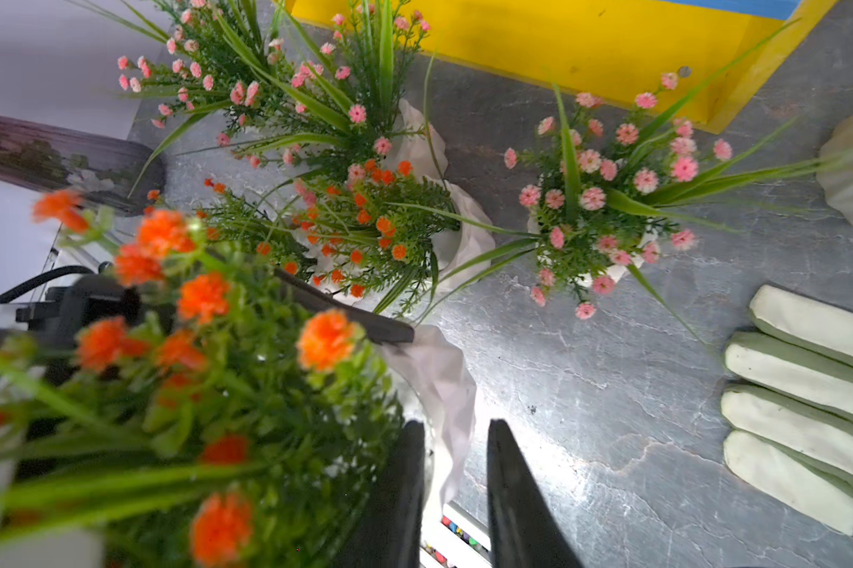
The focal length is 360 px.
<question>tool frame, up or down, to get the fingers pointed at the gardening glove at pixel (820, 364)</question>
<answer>down</answer>
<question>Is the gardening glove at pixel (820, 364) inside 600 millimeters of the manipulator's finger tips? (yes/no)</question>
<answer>yes</answer>
